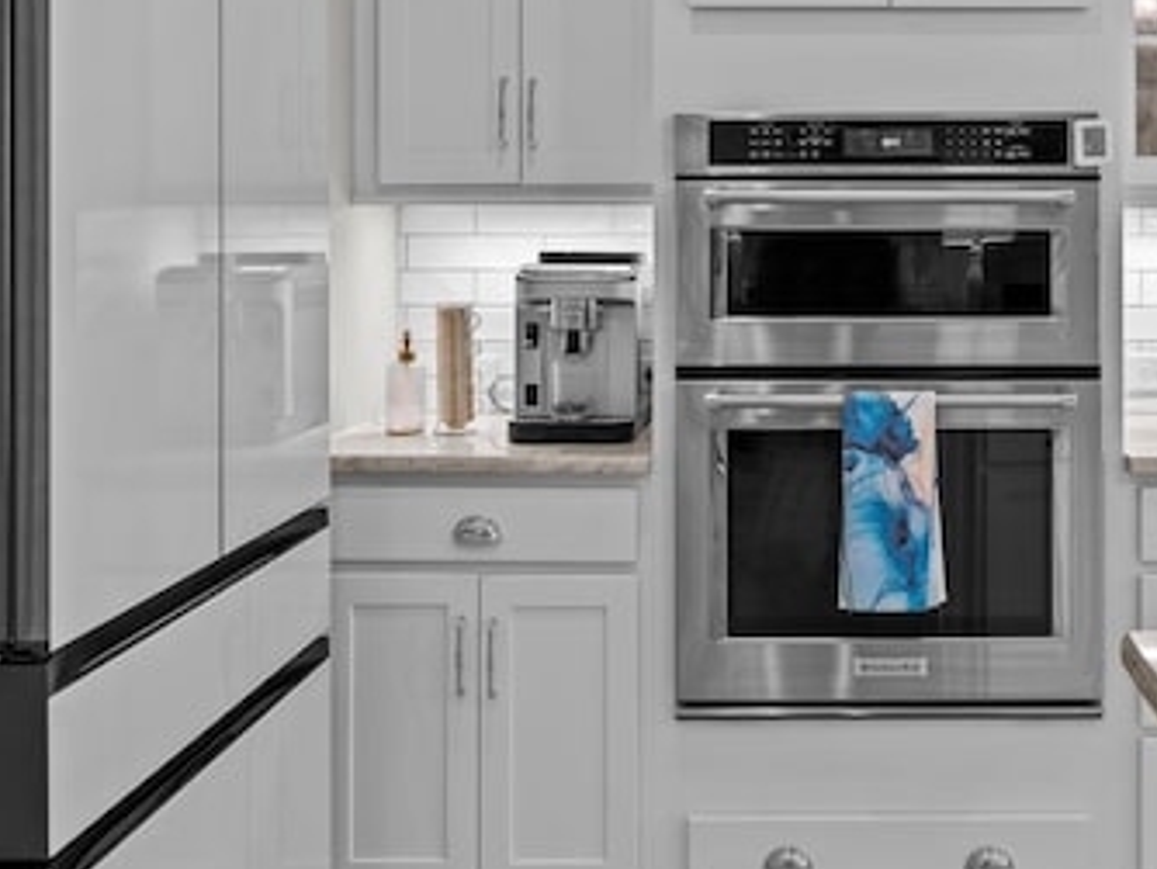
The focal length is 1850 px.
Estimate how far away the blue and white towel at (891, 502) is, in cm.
327.3
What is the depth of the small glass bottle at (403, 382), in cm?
361.3
